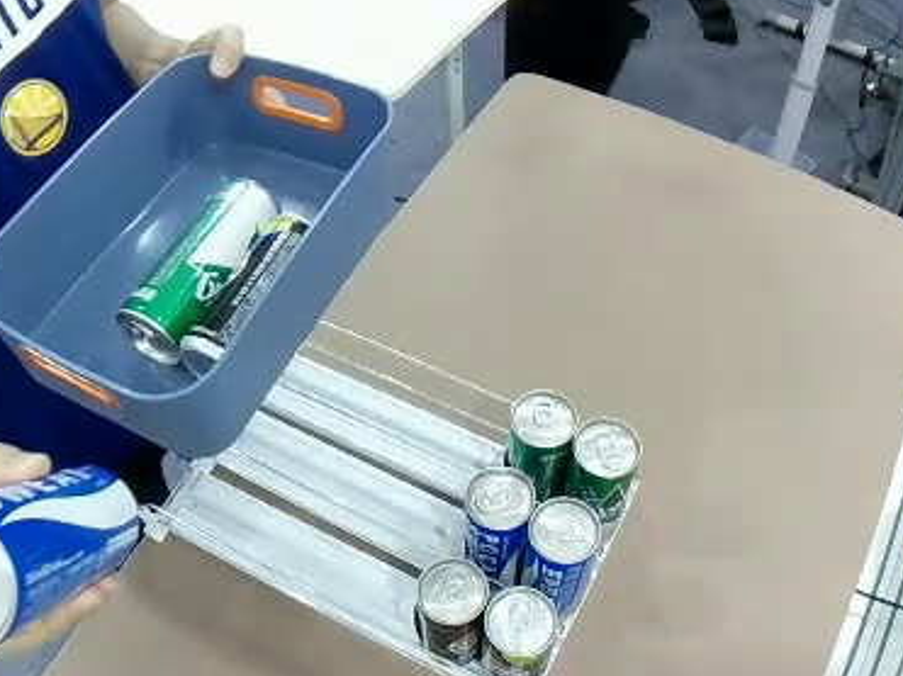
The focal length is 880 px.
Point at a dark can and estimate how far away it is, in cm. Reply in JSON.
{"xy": [453, 592], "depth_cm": 61.4}
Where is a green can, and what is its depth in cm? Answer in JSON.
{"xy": [604, 458], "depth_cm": 63.6}
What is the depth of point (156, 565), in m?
0.776
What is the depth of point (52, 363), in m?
0.493
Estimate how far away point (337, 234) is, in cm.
53.7
